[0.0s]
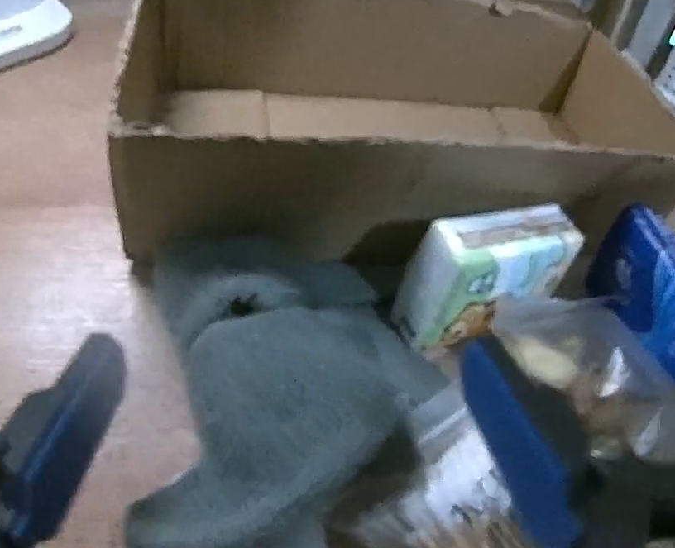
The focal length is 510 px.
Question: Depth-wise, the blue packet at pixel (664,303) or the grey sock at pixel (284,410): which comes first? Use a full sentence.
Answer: Between the blue packet at pixel (664,303) and the grey sock at pixel (284,410), the one closer to the camera is the grey sock.

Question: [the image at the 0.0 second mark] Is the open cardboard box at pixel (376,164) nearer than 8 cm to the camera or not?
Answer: no

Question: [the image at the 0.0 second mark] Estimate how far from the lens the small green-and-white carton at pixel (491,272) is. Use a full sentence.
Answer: The distance from the camera to the small green-and-white carton at pixel (491,272) is 15.4 cm.

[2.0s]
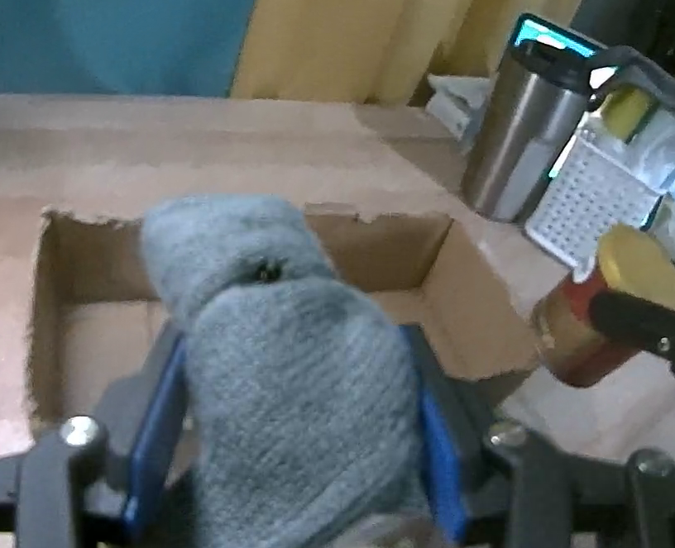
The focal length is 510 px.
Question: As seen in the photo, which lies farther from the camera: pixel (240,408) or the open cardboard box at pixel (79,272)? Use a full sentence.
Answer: Given pixel (240,408) and the open cardboard box at pixel (79,272), the farther one from the lens is the open cardboard box at pixel (79,272).

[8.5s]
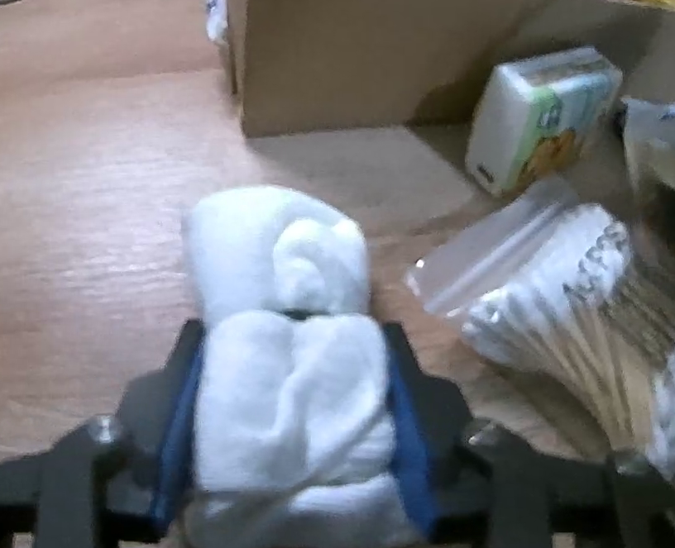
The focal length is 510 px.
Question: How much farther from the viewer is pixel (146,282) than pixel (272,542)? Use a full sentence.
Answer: Compared with pixel (272,542), pixel (146,282) is farther from the lens by 4.8 cm.

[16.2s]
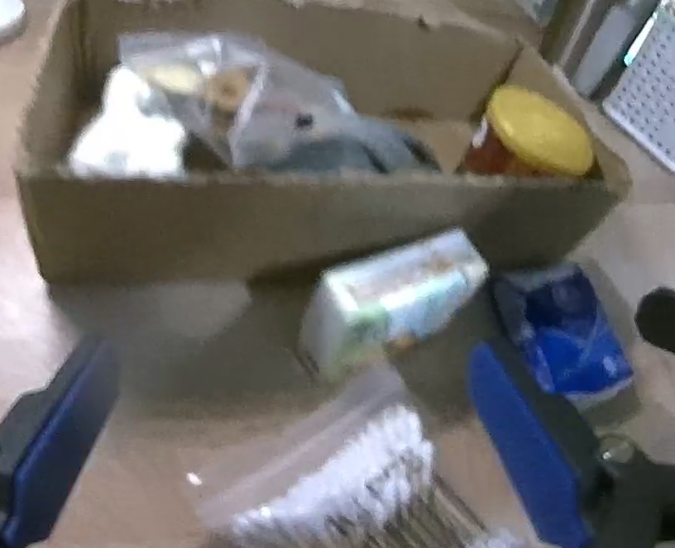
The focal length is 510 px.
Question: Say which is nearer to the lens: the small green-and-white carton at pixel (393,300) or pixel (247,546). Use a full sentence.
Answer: Between pixel (247,546) and the small green-and-white carton at pixel (393,300), the nearer to the camera turns out to be pixel (247,546).

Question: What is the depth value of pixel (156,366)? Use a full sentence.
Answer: Seen from the camera, pixel (156,366) lies at a depth of 17.1 cm.

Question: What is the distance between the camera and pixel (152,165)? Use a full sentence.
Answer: Looking through the camera, pixel (152,165) is about 17.8 cm away.

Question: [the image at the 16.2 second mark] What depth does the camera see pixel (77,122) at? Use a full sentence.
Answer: The camera's distance to pixel (77,122) comes out to 20.5 cm.

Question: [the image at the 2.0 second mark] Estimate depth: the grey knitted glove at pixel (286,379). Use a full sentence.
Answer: Measured from the camera, the grey knitted glove at pixel (286,379) is 9.0 cm away.

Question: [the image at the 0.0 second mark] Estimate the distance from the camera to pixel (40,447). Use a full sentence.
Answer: The camera is separated from pixel (40,447) by 6.6 cm.

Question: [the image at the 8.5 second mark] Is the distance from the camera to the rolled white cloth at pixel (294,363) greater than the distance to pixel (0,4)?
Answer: no

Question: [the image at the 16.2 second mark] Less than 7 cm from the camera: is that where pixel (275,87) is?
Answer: no

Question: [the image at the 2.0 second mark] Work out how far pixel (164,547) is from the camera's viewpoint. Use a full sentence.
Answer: From the lens, pixel (164,547) is about 7.5 cm away.

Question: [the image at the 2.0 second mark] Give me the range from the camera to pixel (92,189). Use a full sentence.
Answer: The distance from the camera to pixel (92,189) is 34.5 cm.

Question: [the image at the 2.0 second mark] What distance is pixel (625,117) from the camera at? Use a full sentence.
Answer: Pixel (625,117) is at a depth of 39.1 cm.

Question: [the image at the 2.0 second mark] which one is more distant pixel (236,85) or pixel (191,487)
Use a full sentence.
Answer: Between pixel (236,85) and pixel (191,487), the one lying at greater depth is pixel (236,85).

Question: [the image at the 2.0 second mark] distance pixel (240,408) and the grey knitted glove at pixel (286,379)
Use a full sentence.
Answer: Between pixel (240,408) and the grey knitted glove at pixel (286,379), the distance is 1.0 cm.

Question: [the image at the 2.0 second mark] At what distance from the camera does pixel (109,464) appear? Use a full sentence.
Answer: Pixel (109,464) has a depth from the camera of 7.1 cm.

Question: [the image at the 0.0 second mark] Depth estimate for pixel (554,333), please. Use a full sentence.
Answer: From the lens, pixel (554,333) is about 15.8 cm away.

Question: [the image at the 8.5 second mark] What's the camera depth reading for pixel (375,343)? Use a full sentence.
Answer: The depth of pixel (375,343) is 10.8 cm.

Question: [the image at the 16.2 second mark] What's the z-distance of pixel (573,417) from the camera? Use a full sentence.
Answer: Relative to the camera, pixel (573,417) sits at a depth of 8.5 cm.

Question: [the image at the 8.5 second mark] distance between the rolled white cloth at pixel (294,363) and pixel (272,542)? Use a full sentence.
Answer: distance from the rolled white cloth at pixel (294,363) to pixel (272,542) is roughly 3.8 cm

